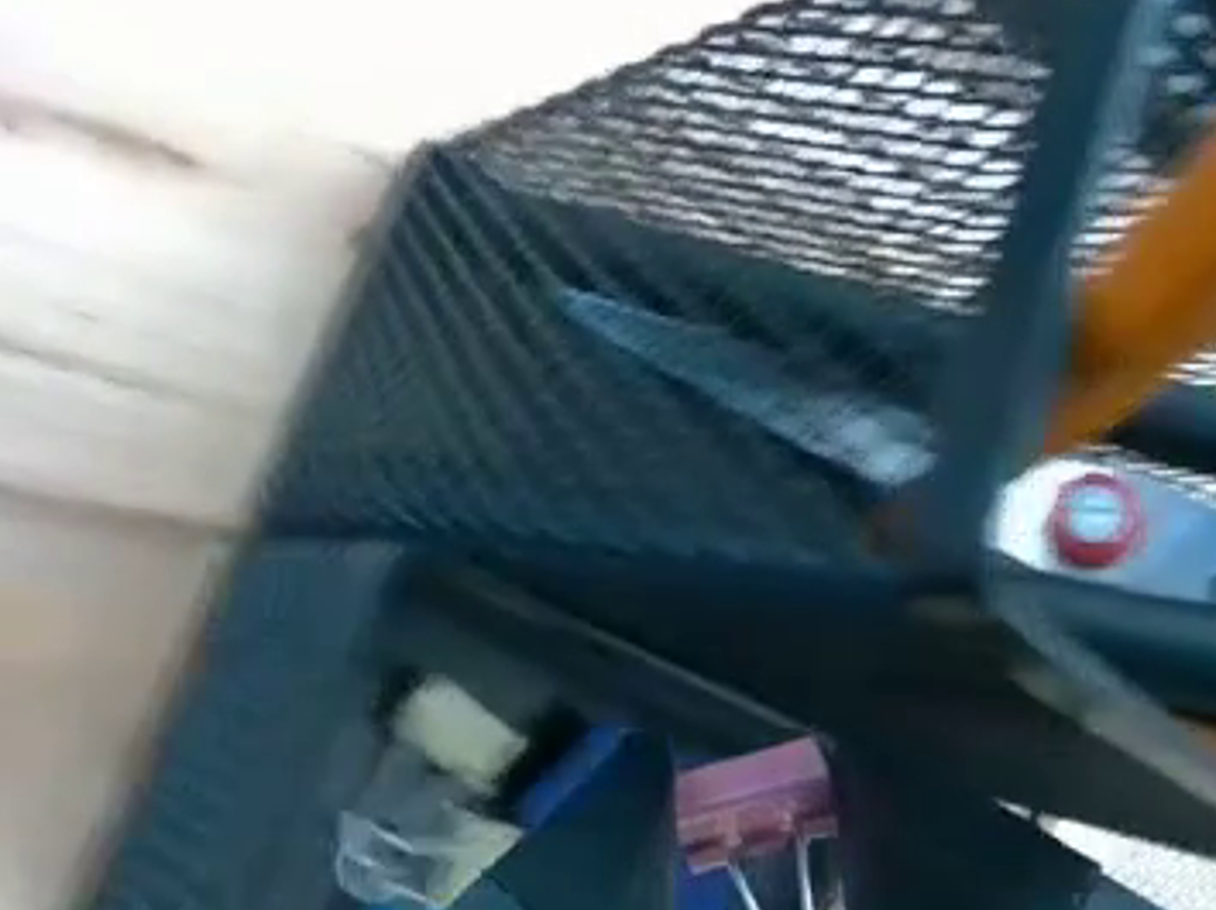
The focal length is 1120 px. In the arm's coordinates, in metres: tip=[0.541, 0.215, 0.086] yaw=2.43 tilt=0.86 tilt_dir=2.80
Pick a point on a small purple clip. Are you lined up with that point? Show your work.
Small purple clip: at (747, 801)
Where the gripper would land if lowered straight down: (759, 782)
Error right in the image ≈ -0.004 m
Error up in the image ≈ -0.001 m
Image right, in the arm's axes = (cos(yaw), sin(yaw)) = (cos(2.43), sin(2.43)) = (-0.757, 0.653)
Image up, in the arm's axes = (-sin(yaw), cos(yaw)) = (-0.653, -0.757)
Move = error right × image right + error up × image up = -0.004 × (-0.757, 0.653) + (-0.001) × (-0.653, -0.757) = (0.004, -0.002) m
Target = tip + move = (0.541, 0.215) + (0.004, -0.002) = (0.545, 0.213) m
Distance to move = √(0.004² + (-0.002)²) = 0.004 m
Lined up (within 0.02 m)? 0.004 < 0.02, so yes
